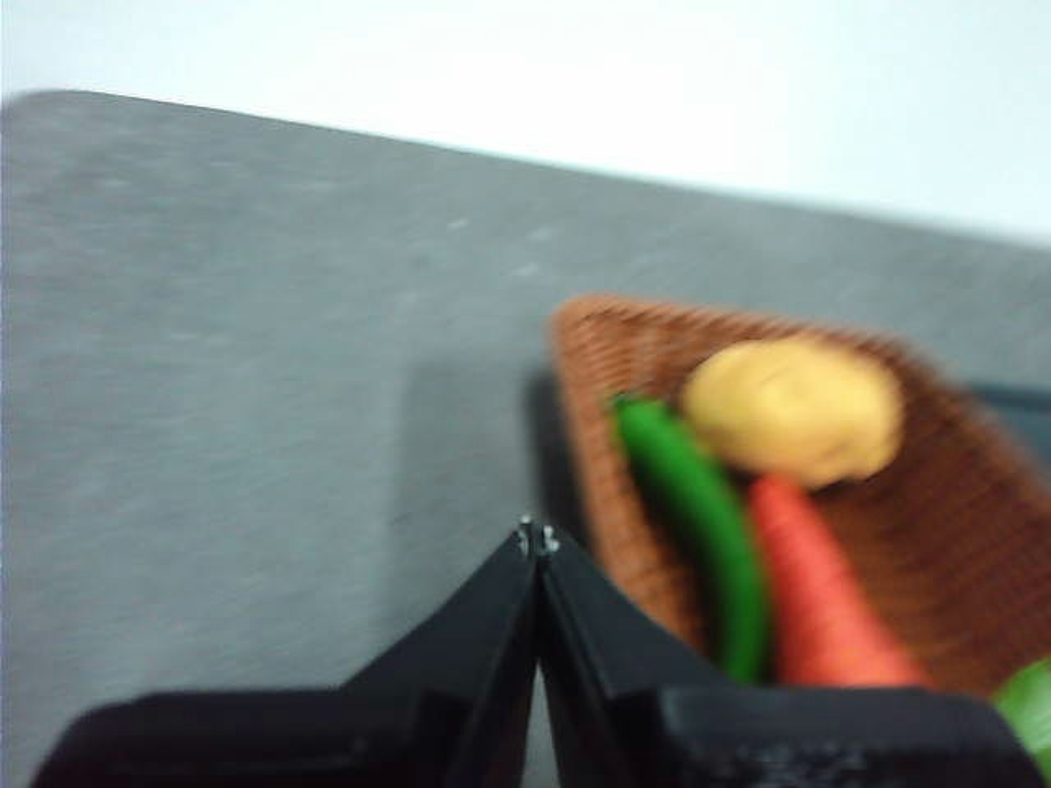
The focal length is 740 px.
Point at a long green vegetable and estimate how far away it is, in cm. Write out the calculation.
Location: (697, 508)
Edges: (647, 398), (767, 671)
Size in pixels = √((767 − 647)² + (671 − 398)²) = 298 px
Actual size ≈ 12.4 cm
Depth = focal length × actual size ÷ size in pixels = 740 × 12.4 ÷ 298 = 30.8 cm
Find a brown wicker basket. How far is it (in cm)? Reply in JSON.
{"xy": [969, 491], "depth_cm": 31.3}
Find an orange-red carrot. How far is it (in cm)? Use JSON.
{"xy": [830, 601], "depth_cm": 24.9}
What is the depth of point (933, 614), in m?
0.30
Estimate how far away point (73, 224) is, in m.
0.45
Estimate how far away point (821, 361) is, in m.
0.32
